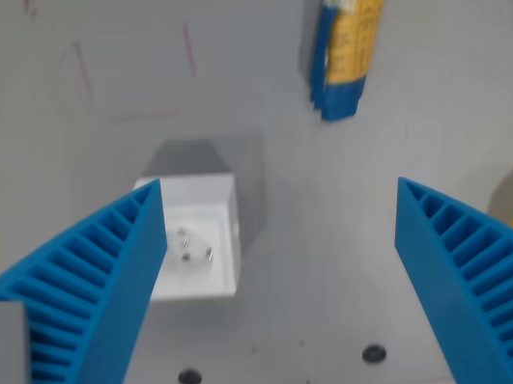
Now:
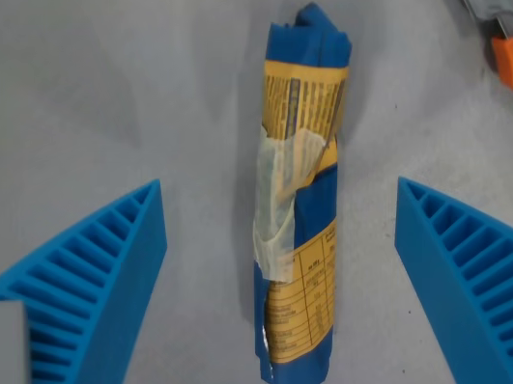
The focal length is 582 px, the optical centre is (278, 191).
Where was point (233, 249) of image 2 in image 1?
[301, 10]
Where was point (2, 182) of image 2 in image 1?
out of view
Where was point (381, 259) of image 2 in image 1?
[407, 37]
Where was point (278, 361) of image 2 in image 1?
[330, 80]
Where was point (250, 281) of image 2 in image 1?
[308, 40]
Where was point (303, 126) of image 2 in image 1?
out of view
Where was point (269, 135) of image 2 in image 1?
out of view
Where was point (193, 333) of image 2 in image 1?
[258, 78]
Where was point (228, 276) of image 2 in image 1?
[293, 33]
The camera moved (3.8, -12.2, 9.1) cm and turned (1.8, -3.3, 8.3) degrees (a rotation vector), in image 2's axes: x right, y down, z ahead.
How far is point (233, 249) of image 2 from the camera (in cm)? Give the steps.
Match in image 1: (301, 10)
Lens distortion: small
Without the rotation = (301, 10) rotated by (-1.8, 3.3, -8.3) degrees = (309, 26)
Shift in y = 26 − 249 = -223 px
Pixels from centre = 26 − 191 = -165 px
Depth = (focal length × move down − pixels from centre × move ahead) / shift = (582 × (-12.2) − (-165) × 9.1) / (-223) = (-7100.4 − (-1501.5)) / (-223) = -5598.9 / (-223) = 25.1 cm
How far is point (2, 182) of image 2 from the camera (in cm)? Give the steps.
Match in image 1: out of view, so can't triangulate
Depth ≈ 23.9 cm
